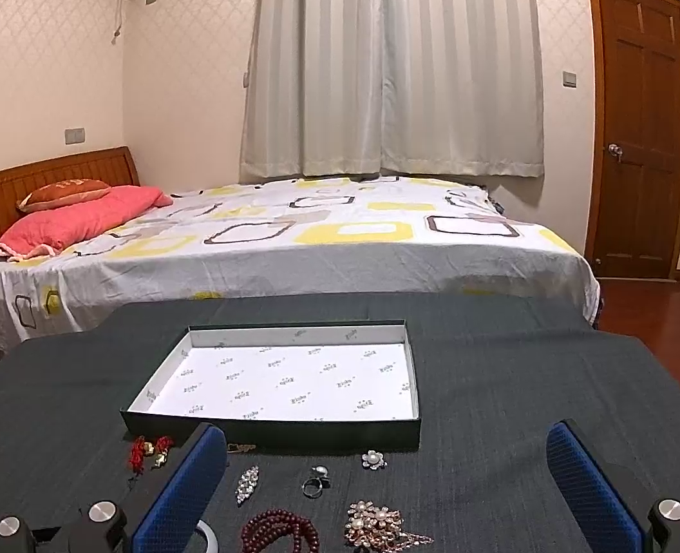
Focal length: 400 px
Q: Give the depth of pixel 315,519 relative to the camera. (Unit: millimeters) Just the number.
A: 280
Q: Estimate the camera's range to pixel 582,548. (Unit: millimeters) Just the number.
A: 206
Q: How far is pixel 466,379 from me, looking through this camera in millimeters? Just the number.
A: 446
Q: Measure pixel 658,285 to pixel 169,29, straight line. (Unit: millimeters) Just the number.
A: 3587
